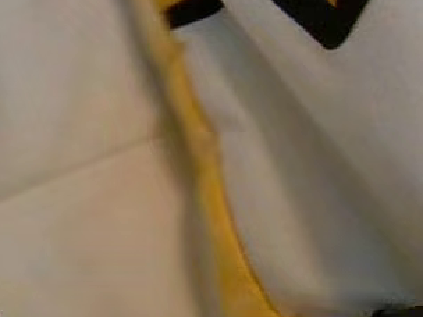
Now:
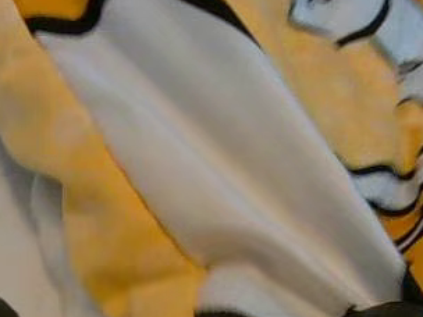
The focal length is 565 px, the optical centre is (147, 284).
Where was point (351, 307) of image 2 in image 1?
moved
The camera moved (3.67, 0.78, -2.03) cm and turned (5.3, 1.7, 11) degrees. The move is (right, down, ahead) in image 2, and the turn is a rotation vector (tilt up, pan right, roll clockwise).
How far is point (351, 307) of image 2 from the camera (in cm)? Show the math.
Same point in image 1: it moved, so can't triangulate
Depth ~ 11.0 cm
